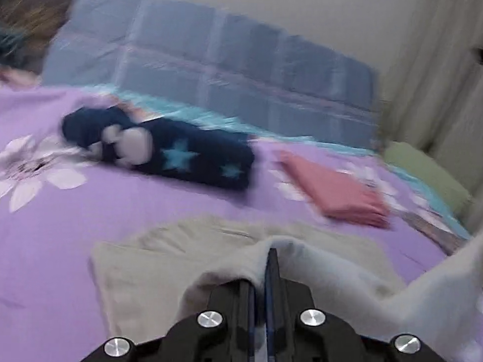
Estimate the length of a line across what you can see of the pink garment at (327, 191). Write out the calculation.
Actual size ≈ 23.6 cm
Opposite edges: (290, 177), (388, 215)
Apparent size = √((388 − 290)² + (215 − 177)²) = 105 px
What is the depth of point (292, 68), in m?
1.276
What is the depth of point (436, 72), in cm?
143.6
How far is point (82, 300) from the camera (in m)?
0.248
